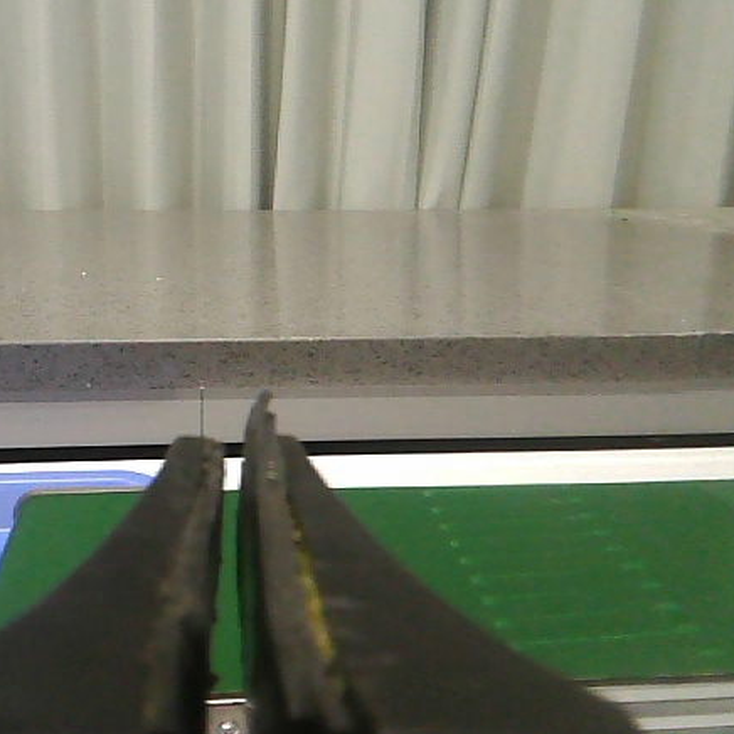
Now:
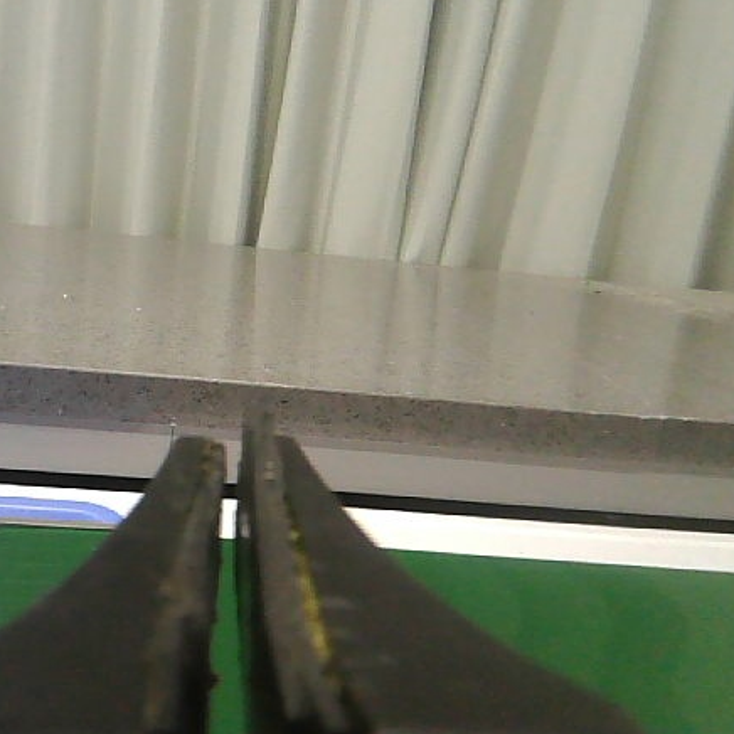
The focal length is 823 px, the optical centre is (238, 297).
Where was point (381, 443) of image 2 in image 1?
[413, 386]
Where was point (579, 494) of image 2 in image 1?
[621, 419]
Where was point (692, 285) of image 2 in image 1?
[722, 203]
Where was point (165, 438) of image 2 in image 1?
[196, 402]
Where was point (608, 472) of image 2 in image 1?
[649, 394]
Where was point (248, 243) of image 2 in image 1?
[263, 207]
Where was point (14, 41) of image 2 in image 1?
[8, 26]
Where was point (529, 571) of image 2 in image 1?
[573, 495]
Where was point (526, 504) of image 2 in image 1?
[567, 434]
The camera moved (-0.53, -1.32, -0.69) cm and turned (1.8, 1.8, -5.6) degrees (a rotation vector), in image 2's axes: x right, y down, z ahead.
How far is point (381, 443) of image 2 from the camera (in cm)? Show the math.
In image 1: (413, 386)
Lens distortion: small
With the camera's turn undone = (413, 386) rotated by (-1.8, -1.8, 5.6) degrees = (376, 427)
Disparity in y = 427 − 443 = -16 px
Pixels from centre = 427 − 297 = 130 px
Depth = (focal length × move down − pixels from centre × move ahead) / disparity = (823 × (-1.32) − 130 × (-0.69)) / (-16) = (-1086.36 − (-89.7)) / (-16) = -996.66 / (-16) = 62.3 cm
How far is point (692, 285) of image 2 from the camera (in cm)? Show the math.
In image 1: (722, 203)
Lens distortion: small
With the camera's turn undone = (722, 203) rotated by (-1.8, -1.8, 5.6) degrees = (692, 276)
Disparity in y = 276 − 285 = -9 px, too small to triangulate
Estimated depth ≈ 125.7 cm
